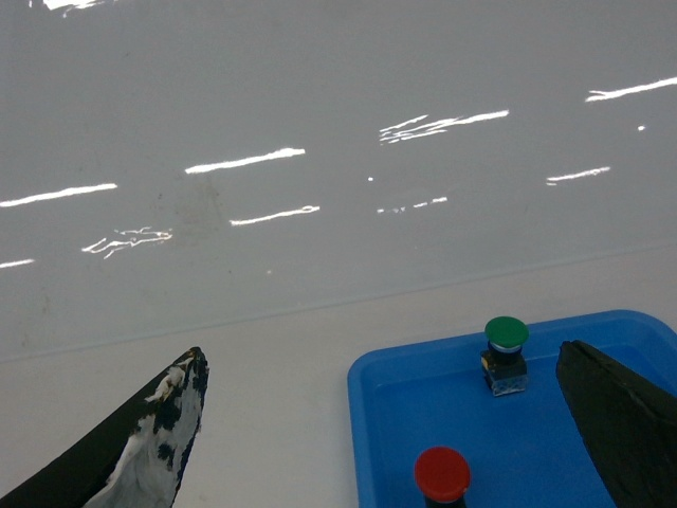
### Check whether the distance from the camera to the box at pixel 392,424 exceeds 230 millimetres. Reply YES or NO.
YES.

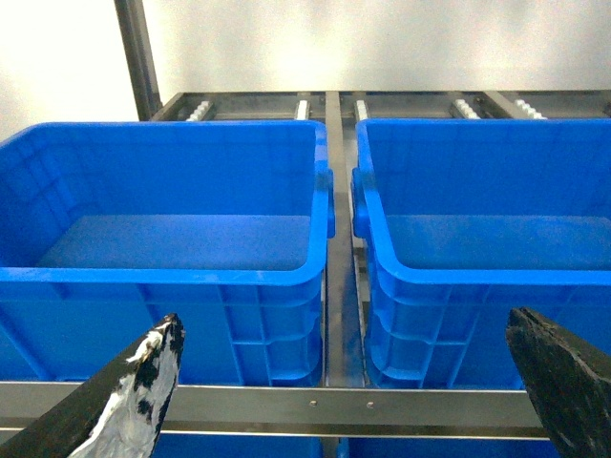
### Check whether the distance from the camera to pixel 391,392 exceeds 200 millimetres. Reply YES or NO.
YES.

